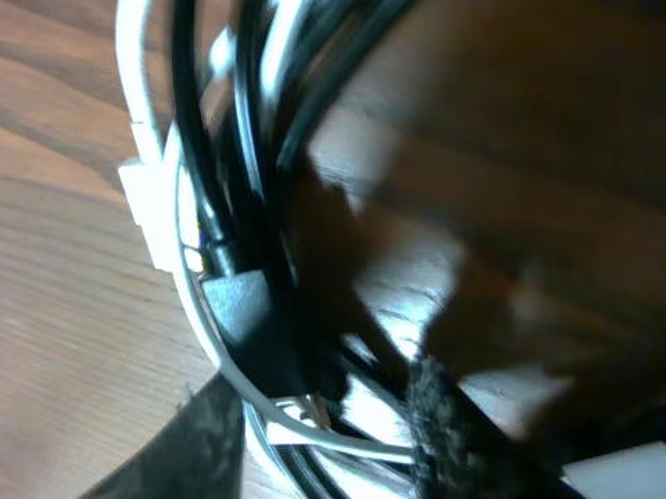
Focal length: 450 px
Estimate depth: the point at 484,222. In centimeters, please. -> 8.1 cm
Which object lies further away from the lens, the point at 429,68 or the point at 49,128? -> The point at 49,128
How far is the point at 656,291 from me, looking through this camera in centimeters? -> 7.7 cm
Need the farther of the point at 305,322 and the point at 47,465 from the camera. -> The point at 47,465
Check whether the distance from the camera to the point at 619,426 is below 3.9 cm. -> No
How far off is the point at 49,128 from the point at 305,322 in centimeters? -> 7.6 cm
